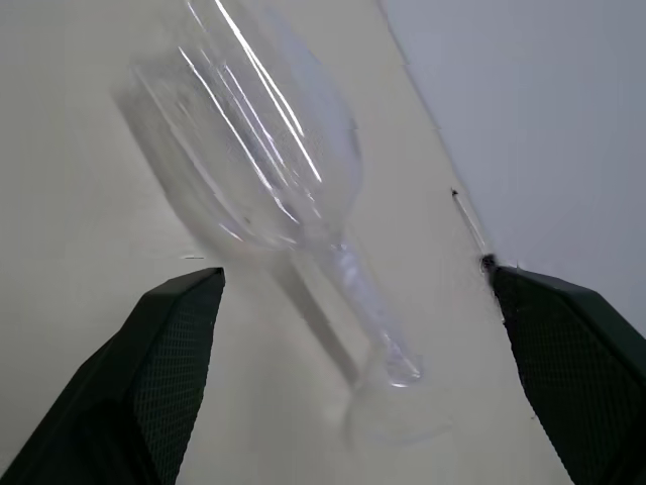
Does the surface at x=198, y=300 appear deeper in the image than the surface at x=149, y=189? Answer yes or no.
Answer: no
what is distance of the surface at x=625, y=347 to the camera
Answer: 6.1 cm
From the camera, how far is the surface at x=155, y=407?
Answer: 6.2 cm
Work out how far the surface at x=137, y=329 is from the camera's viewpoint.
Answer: 6.4 cm
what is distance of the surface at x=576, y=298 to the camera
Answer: 7.1 cm
